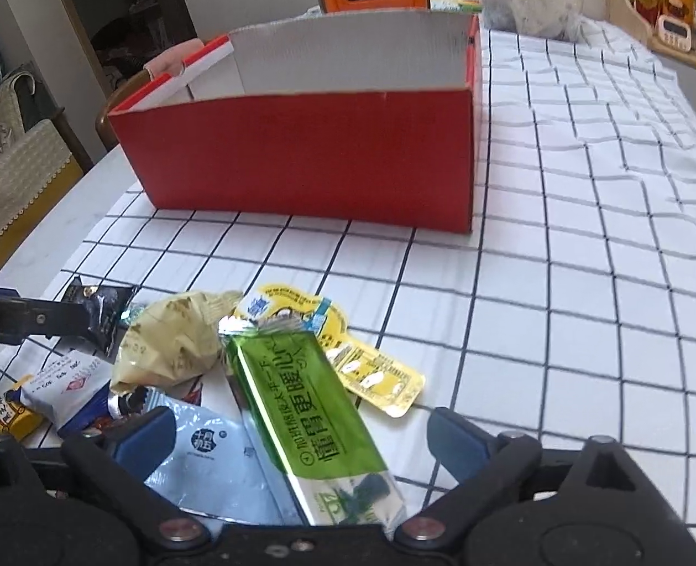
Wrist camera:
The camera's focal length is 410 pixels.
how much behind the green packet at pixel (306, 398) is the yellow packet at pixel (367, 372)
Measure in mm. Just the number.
28
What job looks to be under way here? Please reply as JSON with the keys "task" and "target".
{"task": "picking up packets, probably to put them in the box", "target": "green packet"}
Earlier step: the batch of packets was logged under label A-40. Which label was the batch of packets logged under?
Label A-40
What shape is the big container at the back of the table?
It is a rectangular box with an open top.
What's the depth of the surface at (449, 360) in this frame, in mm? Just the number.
216
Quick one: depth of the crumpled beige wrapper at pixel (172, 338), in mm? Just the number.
200
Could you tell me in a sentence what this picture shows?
A gripper is held over a pile of colourful snack packets on a table with a white checked cloth, with an open red box behind them.
